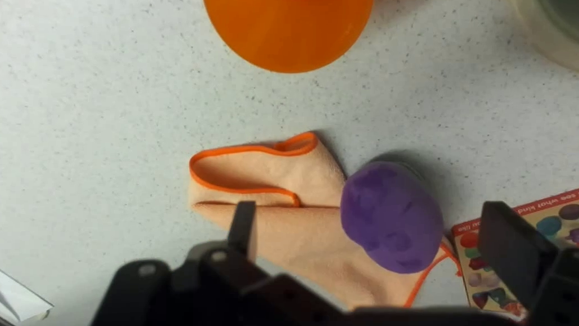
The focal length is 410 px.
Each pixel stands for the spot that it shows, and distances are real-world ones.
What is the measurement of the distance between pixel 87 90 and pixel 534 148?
1.119 feet

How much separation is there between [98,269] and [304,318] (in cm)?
46.3

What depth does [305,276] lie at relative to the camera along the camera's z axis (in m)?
0.393

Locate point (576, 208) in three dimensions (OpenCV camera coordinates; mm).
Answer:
(206, 32, 299)

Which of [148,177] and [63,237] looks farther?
[63,237]

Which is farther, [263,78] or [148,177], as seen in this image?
[148,177]

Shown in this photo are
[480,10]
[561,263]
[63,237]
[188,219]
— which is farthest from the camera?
[63,237]

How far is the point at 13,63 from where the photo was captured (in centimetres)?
32.0

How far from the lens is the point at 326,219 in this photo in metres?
0.351

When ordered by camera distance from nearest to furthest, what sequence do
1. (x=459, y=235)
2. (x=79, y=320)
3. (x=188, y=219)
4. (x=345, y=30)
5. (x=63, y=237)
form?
(x=345, y=30), (x=459, y=235), (x=188, y=219), (x=63, y=237), (x=79, y=320)

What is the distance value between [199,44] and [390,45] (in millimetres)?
130

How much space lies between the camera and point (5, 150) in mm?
379

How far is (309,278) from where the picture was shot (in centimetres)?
39.6

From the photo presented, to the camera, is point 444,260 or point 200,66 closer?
point 200,66

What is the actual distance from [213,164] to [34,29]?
6.40 inches

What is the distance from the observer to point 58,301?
0.538m

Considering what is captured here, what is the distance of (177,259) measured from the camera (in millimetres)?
443

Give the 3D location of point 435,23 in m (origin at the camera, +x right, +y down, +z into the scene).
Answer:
(0.090, -0.086, 0.257)

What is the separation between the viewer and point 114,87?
1.047ft

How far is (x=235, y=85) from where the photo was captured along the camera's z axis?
0.993ft

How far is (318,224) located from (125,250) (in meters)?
0.229

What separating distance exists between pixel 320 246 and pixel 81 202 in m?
0.241

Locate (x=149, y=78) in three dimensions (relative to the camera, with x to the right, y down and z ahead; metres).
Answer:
(-0.105, -0.064, 0.310)
